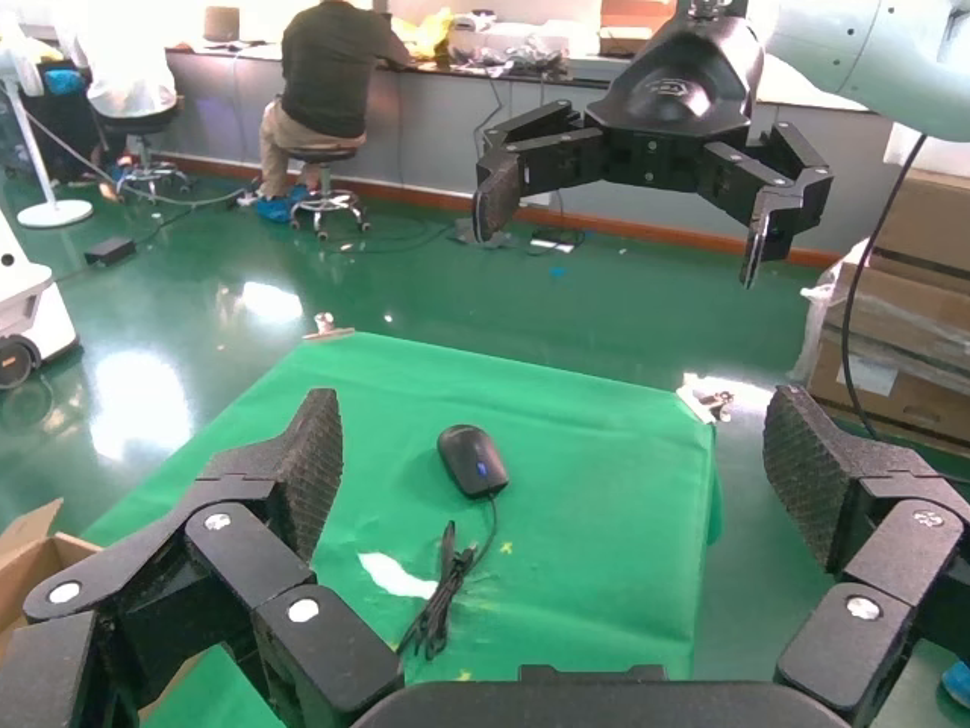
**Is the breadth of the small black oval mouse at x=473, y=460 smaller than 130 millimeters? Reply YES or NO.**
YES

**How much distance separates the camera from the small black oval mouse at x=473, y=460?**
71 centimeters, roughly.

